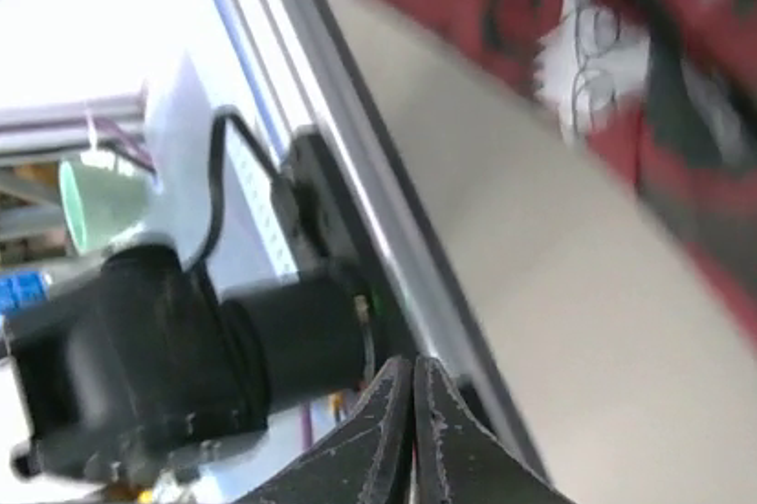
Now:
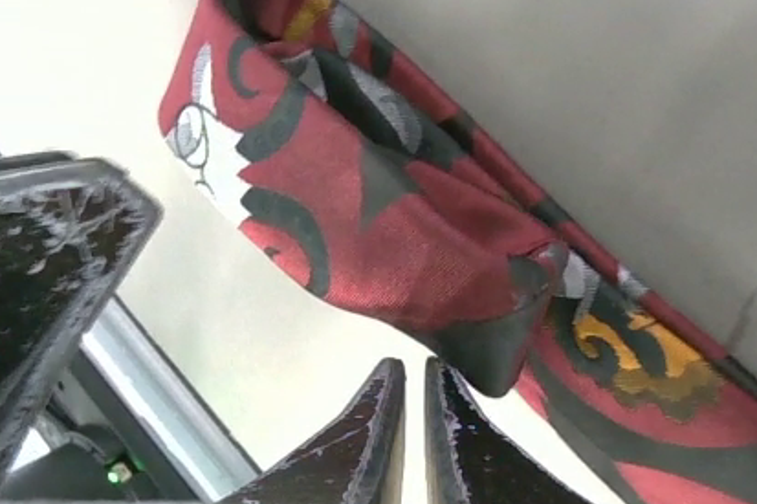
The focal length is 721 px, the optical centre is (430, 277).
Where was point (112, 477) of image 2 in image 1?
[354, 312]
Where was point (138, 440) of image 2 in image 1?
[380, 288]
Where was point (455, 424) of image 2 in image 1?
on the gripper
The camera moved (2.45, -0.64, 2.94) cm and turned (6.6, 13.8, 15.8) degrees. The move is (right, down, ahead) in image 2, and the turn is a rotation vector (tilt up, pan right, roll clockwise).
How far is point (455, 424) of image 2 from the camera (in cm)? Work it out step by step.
In image 1: it moves with the camera, so can't triangulate
Estimated depth ≈ 10.6 cm
